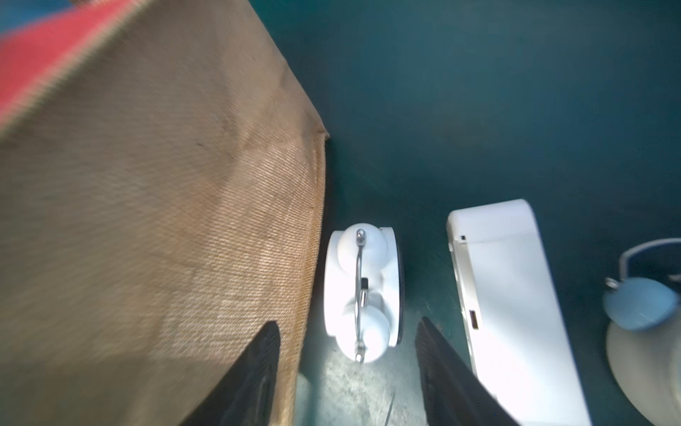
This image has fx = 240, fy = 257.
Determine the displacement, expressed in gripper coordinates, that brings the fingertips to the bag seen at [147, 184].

It's 3.2 inches to the left, 2.0 inches up and 1.2 inches forward in the gripper's frame.

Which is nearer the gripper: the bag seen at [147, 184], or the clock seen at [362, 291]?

The clock is closer.

